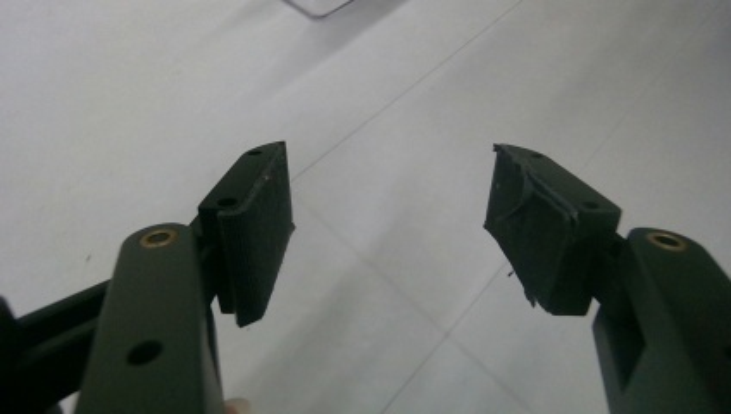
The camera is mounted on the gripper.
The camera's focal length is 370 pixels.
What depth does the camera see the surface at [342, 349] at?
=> Somewhere near 5.2 in.
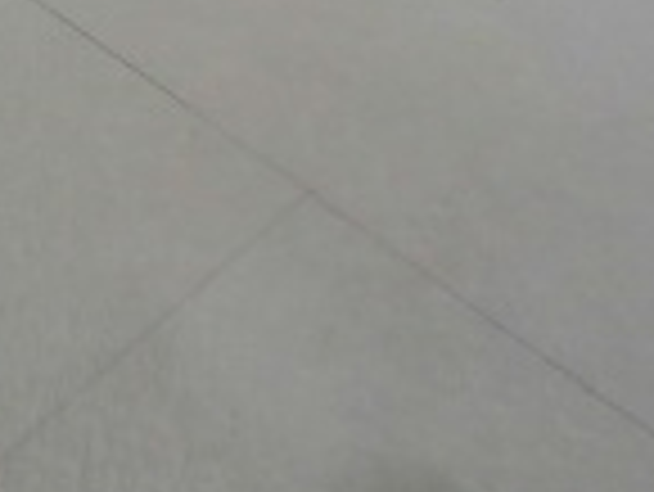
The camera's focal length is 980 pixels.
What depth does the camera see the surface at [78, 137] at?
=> Somewhere near 7.1 in.
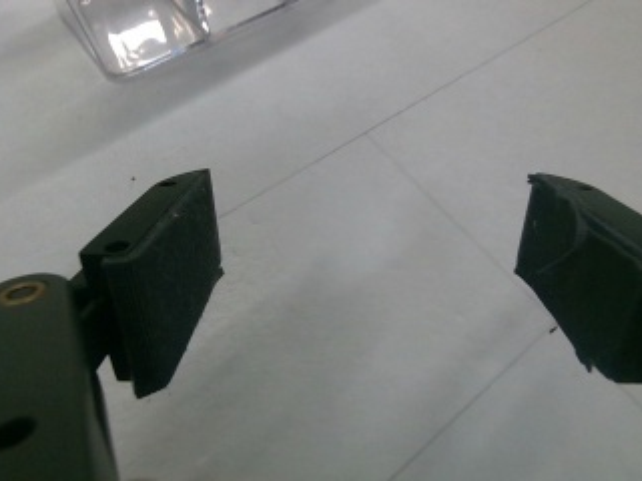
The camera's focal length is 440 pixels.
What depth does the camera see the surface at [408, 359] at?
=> Somewhere near 4.8 in.
